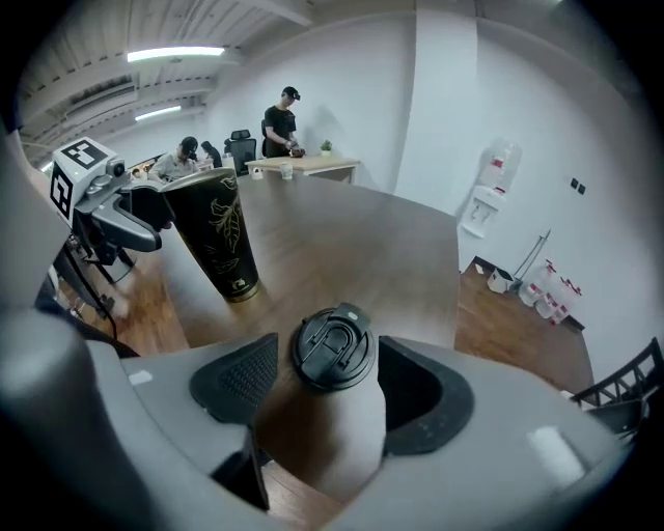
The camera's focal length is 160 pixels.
**Question:** Of point (257, 306) and the lid located at (332, 347), which is a longer way from the camera?
**Answer:** point (257, 306)

**Question:** Of point (417, 327) and point (242, 155), which is a longer way from the camera?
**Answer:** point (242, 155)

**Question:** Of point (193, 276) and point (307, 347), which is a longer way from the camera?
**Answer:** point (193, 276)

**Question:** Of point (248, 253) and point (366, 369), which is a longer way from the camera?
**Answer:** point (248, 253)

**Question:** What's the as-the-crow-flies distance from point (257, 306) to the lid located at (332, 347)? A rough figure will do.
**Answer:** 12 cm

